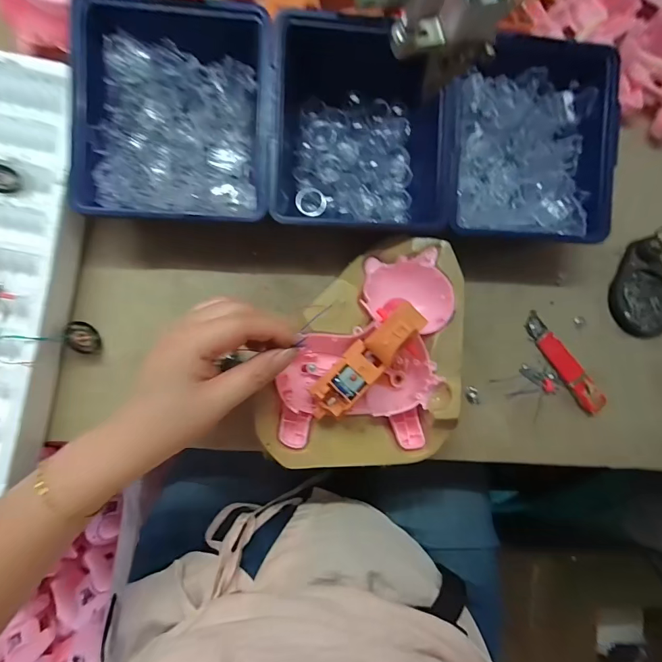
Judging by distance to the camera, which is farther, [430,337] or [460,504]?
[460,504]

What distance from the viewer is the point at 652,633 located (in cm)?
75.9

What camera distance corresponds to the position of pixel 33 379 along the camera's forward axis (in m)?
0.28

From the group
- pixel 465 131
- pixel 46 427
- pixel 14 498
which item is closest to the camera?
pixel 14 498

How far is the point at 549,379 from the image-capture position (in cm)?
35.6

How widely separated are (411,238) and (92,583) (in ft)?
2.44

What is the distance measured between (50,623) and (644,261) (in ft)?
3.26

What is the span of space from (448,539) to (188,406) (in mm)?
318

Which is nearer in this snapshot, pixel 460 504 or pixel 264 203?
pixel 264 203

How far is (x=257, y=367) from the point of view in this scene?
22.8cm

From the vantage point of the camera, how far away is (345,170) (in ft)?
1.14

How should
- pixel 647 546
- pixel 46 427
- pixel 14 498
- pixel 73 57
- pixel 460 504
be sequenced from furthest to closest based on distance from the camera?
pixel 647 546 > pixel 460 504 > pixel 46 427 > pixel 73 57 > pixel 14 498

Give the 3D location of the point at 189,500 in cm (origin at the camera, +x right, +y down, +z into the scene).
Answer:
(-14.7, 17.5, 39.1)

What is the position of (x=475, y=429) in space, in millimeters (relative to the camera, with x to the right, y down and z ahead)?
(132, 89, 343)

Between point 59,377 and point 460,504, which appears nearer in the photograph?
point 59,377

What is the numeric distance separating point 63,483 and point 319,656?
0.567ft

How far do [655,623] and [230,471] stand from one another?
0.92 meters

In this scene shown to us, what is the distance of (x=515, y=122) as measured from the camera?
0.34 m

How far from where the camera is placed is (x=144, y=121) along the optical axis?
12.07 inches

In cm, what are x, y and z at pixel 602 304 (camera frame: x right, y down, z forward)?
(27.0, -2.6, 37.4)

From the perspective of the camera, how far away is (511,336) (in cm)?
35.5

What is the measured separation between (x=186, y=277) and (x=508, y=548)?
2.797 feet

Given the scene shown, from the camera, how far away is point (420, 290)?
312 mm
